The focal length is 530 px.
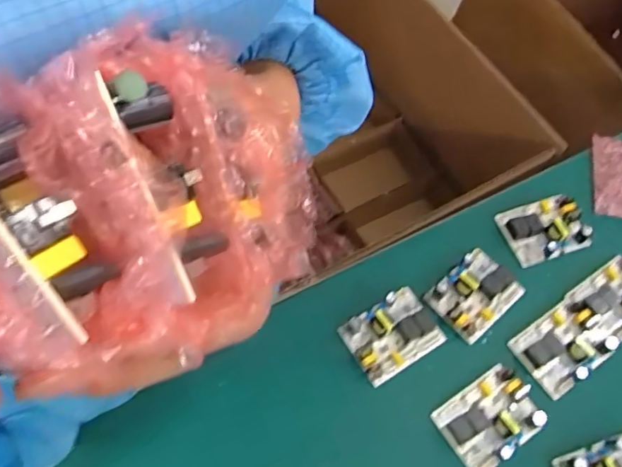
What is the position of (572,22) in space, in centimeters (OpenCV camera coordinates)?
(42.5, -34.1, 85.0)

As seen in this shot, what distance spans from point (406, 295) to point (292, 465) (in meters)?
0.204

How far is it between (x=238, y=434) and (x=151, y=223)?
0.455 metres

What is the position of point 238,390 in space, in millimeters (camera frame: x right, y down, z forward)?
(-74, 160, 549)

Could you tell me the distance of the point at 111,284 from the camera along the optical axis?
0.138m

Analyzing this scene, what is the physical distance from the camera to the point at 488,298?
51.0cm

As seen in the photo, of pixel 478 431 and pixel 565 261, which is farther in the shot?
pixel 565 261

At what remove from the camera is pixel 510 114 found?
673 mm

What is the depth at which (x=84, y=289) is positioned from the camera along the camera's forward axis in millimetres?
140

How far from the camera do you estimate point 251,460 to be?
1.765ft

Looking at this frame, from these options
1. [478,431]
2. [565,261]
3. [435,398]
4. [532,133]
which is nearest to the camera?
[478,431]

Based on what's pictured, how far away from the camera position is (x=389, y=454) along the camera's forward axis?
506 millimetres

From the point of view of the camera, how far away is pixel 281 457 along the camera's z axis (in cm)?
53.3

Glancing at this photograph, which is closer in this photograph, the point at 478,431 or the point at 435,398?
the point at 478,431

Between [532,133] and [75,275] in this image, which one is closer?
[75,275]

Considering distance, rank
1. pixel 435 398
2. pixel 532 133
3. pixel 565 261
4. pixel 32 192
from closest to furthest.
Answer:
pixel 32 192 < pixel 435 398 < pixel 565 261 < pixel 532 133

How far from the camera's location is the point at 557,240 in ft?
1.750

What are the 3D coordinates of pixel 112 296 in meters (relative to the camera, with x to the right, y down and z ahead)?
(-0.050, 0.016, 0.137)

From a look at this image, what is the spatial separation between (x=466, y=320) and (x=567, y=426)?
0.123 metres

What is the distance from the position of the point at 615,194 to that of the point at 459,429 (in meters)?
0.323

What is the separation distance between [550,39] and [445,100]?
0.227 m

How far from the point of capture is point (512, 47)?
35.12 inches
